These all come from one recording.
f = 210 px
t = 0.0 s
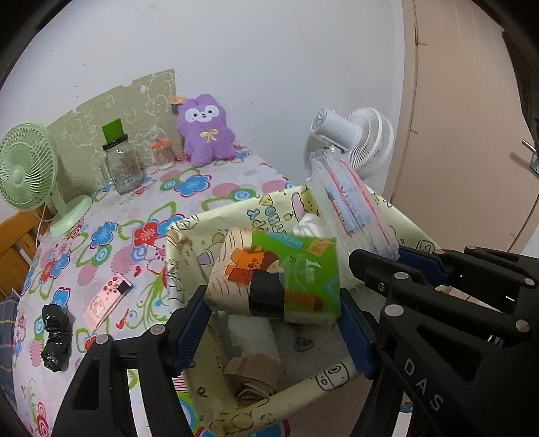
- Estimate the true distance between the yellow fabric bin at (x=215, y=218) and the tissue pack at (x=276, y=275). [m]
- 0.085 meters
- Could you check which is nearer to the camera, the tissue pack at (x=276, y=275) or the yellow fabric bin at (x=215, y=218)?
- the tissue pack
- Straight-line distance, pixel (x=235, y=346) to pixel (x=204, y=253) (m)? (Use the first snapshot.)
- 0.087 meters
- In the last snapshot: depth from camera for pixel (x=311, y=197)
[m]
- 0.195 meters
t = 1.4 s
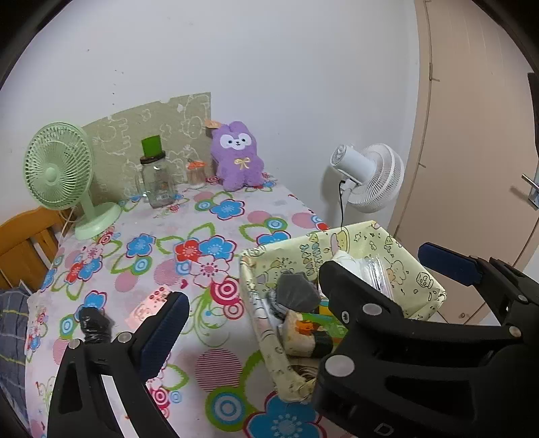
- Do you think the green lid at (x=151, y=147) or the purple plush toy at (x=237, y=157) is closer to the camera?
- the green lid
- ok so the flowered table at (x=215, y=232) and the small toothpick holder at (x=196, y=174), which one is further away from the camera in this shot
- the small toothpick holder
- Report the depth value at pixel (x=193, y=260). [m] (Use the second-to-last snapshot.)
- 0.172 meters
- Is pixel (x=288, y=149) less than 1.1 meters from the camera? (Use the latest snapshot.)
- yes
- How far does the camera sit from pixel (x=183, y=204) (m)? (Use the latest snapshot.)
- 0.500 meters
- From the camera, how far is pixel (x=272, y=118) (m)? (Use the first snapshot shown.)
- 0.630 meters
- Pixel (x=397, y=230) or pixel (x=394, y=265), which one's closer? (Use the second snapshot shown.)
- pixel (x=394, y=265)
